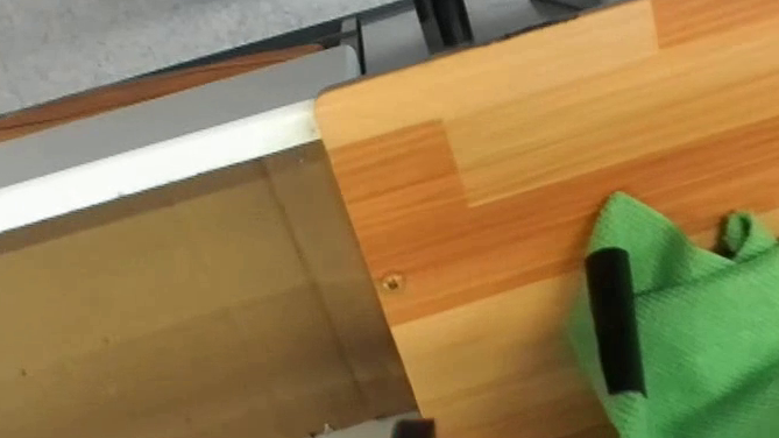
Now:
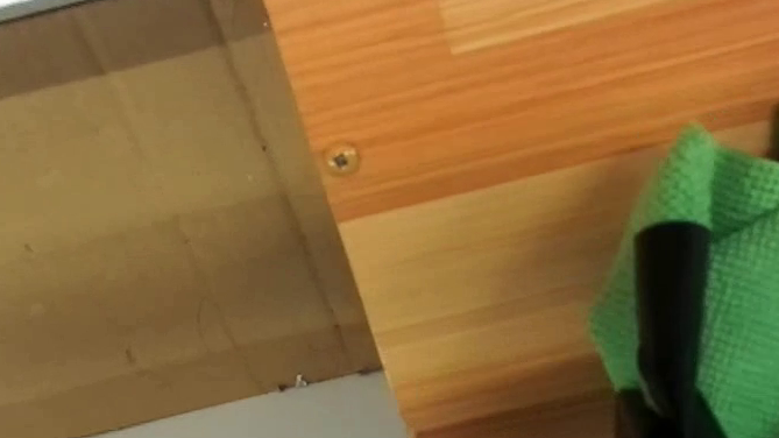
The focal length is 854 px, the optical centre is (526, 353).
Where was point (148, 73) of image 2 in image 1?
[207, 203]
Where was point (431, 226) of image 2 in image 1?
[457, 324]
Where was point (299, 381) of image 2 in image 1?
[327, 428]
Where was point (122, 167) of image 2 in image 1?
[184, 273]
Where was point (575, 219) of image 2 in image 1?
[559, 311]
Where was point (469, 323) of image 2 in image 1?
[486, 389]
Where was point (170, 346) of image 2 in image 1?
[221, 409]
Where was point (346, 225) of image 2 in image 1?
[396, 327]
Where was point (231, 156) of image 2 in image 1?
[271, 259]
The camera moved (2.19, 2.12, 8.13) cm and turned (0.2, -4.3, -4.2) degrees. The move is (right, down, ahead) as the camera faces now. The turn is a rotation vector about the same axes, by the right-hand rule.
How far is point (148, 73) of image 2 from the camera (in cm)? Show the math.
Match in image 1: (207, 203)
Lens distortion: small
Corrected for the turn = (207, 203) rotated by (-0.2, 4.3, 4.2) degrees = (290, 190)
Parallax in x = 290 − 148 = 142 px
Pixels from centre = 290 − 526 = -236 px
Depth = (focal length × move right − pixels from centre × move ahead) / parallax = (854 × 2.19 − (-236) × 8.13) / 142 = (1870.26 − (-1918.68)) / 142 = 3788.94 / 142 = 26.7 cm
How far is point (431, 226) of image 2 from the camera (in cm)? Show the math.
Match in image 1: (457, 324)
Lens distortion: small
Corrected for the turn = (457, 324) rotated by (-0.2, 4.3, 4.2) degrees = (523, 324)
Parallax in y = 324 − 226 = 98 px
Pixels from centre = 324 − 353 = -29 px
Depth = (focal length × move down − pixels from centre × move ahead) / parallax = (854 × 2.12 − (-29) × 8.13) / 98 = (1810.48 − (-235.77)) / 98 = 2046.25 / 98 = 20.9 cm
